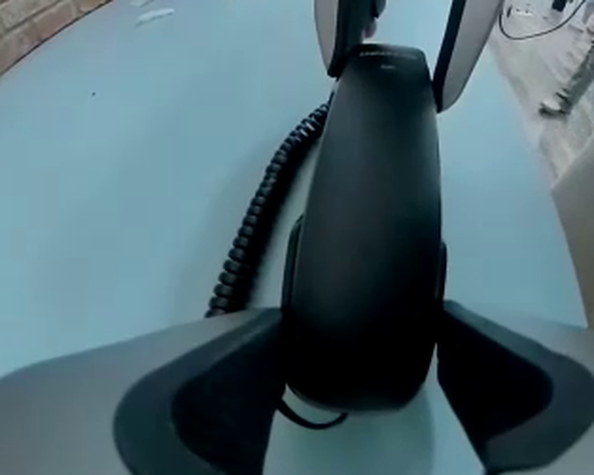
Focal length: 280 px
Prompt: The surface at [152, 69] nearer to the lens than the surface at [157, 135]?
Response: no

Prompt: what is distance of the surface at [252, 17] to the camera
(Unit: mm)
Response: roughly 312mm

Prompt: Between the surface at [545, 241] and the surface at [301, 35], which is further from where the shot was taken?
Response: the surface at [301, 35]

Prompt: From the camera's point of view, how much farther is the surface at [263, 171] than the surface at [216, 299], in mm?
Response: roughly 43mm

Prompt: Now find how far the surface at [152, 69] is from the surface at [545, 241]. (Unit: mm)
Response: roughly 375mm

